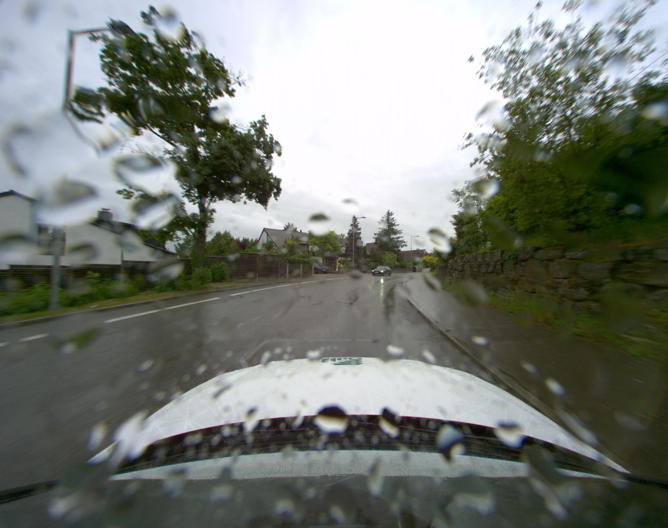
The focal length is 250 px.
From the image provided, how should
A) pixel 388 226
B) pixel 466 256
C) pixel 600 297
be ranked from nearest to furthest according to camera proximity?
pixel 600 297
pixel 466 256
pixel 388 226

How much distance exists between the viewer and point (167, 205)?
13.6 m

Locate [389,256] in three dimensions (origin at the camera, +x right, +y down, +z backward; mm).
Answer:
(10554, -1294, -52356)

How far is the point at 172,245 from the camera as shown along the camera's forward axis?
45.7 m

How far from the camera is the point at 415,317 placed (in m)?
7.20

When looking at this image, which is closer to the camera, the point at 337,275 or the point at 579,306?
the point at 579,306

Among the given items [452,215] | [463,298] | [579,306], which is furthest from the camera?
[452,215]

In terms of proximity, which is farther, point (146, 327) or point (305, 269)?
point (305, 269)

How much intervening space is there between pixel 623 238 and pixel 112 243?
27060 mm

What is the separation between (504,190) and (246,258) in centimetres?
1751

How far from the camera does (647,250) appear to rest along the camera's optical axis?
172 inches

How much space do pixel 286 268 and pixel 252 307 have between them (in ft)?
49.0

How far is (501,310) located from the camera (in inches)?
291

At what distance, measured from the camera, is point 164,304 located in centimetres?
844

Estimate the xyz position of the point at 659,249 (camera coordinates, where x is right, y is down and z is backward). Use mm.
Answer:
(5359, -210, -4174)

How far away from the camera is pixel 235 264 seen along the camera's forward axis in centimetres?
1919

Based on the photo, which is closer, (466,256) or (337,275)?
(466,256)

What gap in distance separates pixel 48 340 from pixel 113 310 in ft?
9.76

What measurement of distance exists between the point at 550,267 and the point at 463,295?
10.3ft

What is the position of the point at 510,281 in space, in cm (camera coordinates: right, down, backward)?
(538, 59, -783)

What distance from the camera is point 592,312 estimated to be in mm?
5019

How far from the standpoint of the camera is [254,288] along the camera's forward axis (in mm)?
13795

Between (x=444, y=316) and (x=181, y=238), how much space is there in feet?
49.1
